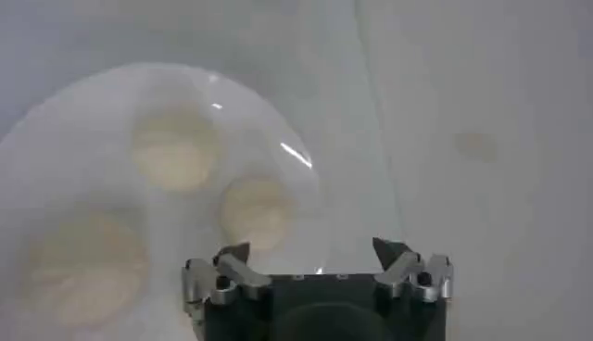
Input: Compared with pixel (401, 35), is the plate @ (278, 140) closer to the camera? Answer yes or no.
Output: yes
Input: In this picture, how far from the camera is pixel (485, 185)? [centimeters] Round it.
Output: 43
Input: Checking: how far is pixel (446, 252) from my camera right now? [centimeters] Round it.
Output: 48
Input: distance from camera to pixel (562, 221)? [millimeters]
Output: 371
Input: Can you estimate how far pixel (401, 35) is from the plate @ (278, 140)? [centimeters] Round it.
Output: 30
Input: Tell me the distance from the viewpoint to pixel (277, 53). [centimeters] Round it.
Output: 43
